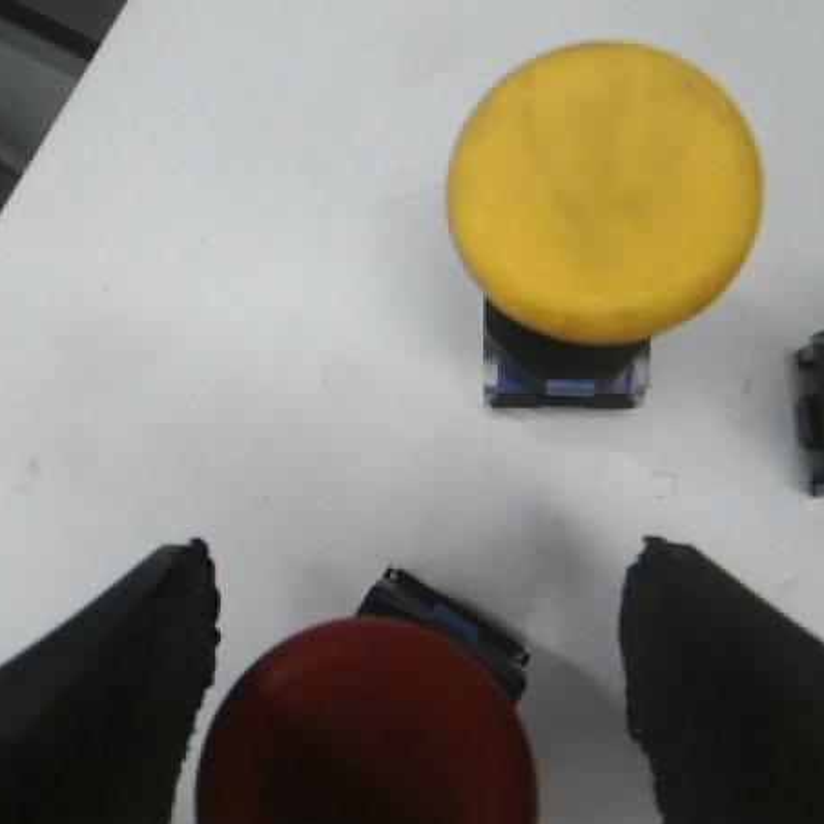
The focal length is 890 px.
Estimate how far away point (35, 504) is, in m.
0.182
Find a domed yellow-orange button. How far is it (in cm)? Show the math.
Location: (607, 177)
Edge pixels: (447, 194), (761, 194)
Size in pixels = 761 − 447 = 314 px
Real size ≈ 3.8 cm
Depth = focal length × real size / size in pixels = 890 × 3.8 / 314 = 10.8 cm
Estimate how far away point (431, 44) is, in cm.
19.4
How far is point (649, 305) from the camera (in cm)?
10.5
